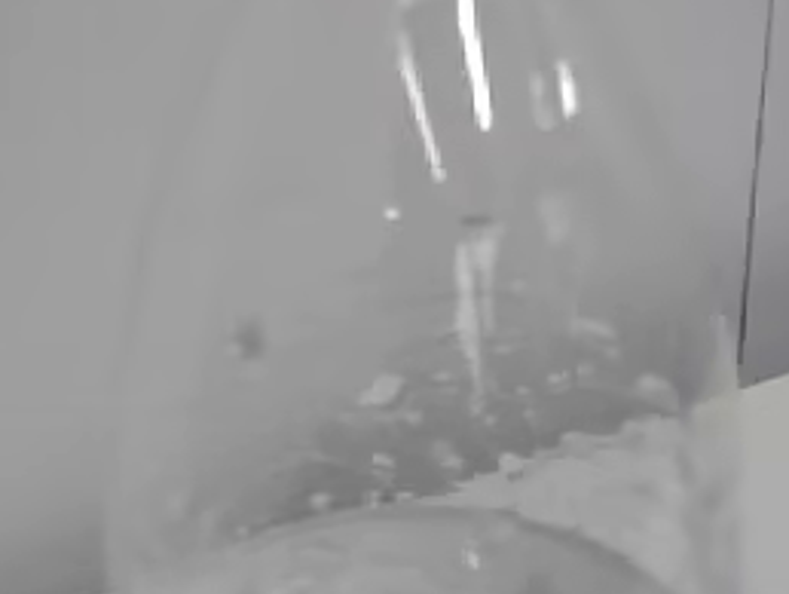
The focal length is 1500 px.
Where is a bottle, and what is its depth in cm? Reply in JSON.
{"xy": [301, 549], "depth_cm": 12.9}
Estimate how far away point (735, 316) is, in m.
0.540
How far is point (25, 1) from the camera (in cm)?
35.5
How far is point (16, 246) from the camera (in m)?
0.376
